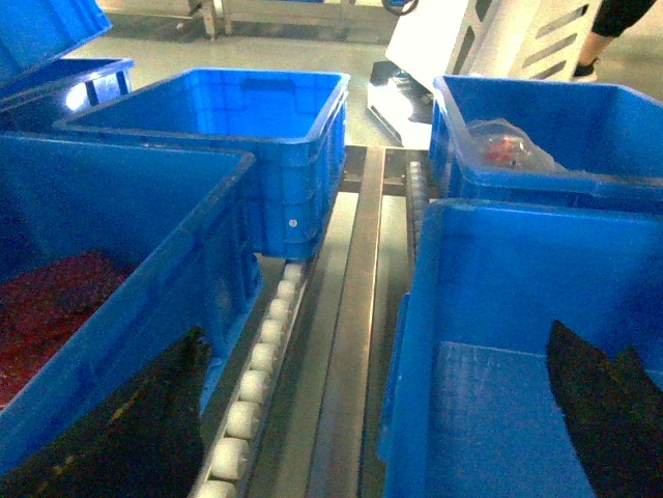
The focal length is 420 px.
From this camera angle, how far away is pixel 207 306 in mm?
368

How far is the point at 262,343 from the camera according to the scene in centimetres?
43.8

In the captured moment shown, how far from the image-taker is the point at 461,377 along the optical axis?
37.1 cm

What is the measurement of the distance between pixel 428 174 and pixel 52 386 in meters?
0.742

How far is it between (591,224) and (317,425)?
28.1 cm

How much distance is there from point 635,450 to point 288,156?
16.87 inches

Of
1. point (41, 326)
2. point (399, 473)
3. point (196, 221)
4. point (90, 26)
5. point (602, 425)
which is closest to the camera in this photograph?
point (602, 425)

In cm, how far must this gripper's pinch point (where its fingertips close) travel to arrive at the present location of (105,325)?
18.3

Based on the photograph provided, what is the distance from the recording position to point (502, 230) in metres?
0.344

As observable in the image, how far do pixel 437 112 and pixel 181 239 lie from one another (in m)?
0.592

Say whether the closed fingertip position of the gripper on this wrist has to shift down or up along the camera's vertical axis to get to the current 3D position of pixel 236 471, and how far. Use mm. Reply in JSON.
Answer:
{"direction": "down", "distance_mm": 146}

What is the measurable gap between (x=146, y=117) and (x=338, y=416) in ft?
1.869

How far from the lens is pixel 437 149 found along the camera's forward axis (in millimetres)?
744

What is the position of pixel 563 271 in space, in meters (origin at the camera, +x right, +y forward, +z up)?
(0.198, 0.370, -0.012)

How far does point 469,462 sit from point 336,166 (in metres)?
0.525

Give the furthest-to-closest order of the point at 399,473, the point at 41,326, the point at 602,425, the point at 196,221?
the point at 41,326
the point at 196,221
the point at 399,473
the point at 602,425

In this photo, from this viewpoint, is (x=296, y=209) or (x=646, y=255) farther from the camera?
(x=296, y=209)

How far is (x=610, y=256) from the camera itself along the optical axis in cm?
35.1

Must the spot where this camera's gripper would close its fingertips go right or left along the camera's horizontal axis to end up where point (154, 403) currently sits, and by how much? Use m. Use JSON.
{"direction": "left", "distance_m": 0.042}

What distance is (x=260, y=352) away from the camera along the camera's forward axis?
425mm

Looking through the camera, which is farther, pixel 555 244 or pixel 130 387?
pixel 555 244

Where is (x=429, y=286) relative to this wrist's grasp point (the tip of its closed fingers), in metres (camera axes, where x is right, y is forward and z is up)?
(0.048, 0.164, 0.004)

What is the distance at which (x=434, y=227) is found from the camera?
1.040 feet

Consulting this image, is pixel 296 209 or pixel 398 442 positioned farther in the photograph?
pixel 296 209

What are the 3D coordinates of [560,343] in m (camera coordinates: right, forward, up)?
(0.056, 0.106, -0.022)

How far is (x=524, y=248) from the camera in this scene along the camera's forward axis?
35.5 cm

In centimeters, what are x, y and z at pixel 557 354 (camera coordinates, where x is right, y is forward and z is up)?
(5.4, 10.3, -2.4)
